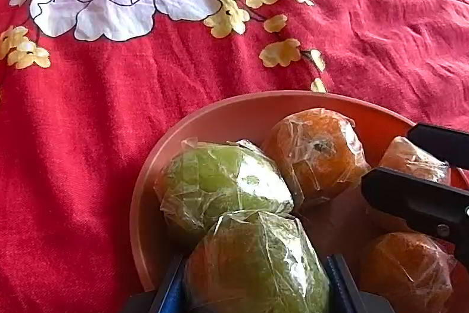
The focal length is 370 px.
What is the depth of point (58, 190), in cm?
12.7
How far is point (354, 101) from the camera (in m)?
0.174
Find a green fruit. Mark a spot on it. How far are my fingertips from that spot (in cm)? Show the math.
Where the fingertips would meet: pixel (254, 273), depth ≈ 13.1 cm
Green fruit: pixel (257, 284), depth ≈ 9.8 cm
Ahead = object depth − fingertip depth = 9.8 − 13.1 = -3.3 cm
Right of the fingertips ≈ 0.1 cm
Down from the fingertips ≈ -0.5 cm
Straight-line distance = √(ahead² + right² + down²) = √((-3.3)² + 0.1² + (-0.5)²) = 3.3 cm
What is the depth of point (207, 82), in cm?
18.3
